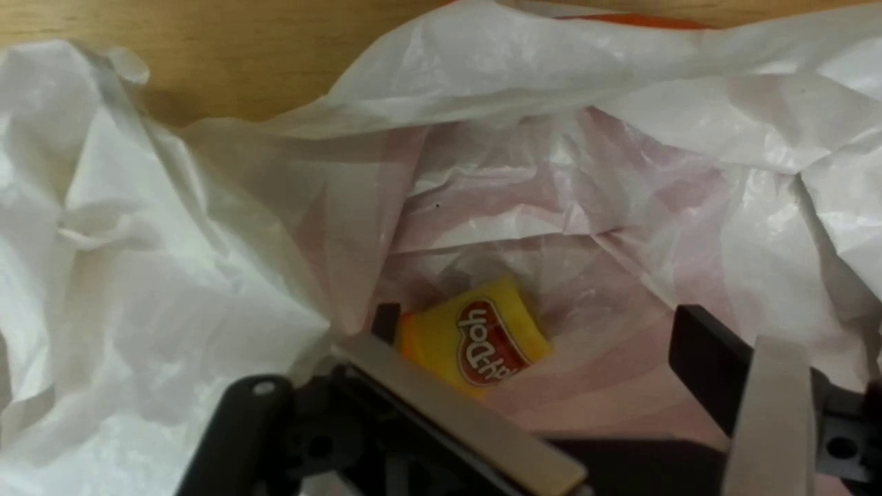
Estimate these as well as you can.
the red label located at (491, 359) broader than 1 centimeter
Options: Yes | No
Yes
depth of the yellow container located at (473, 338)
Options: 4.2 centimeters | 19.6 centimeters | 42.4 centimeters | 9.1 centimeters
19.6 centimeters
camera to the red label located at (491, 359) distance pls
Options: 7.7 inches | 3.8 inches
7.7 inches
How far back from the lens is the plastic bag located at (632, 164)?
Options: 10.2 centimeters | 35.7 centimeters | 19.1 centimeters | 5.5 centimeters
19.1 centimeters
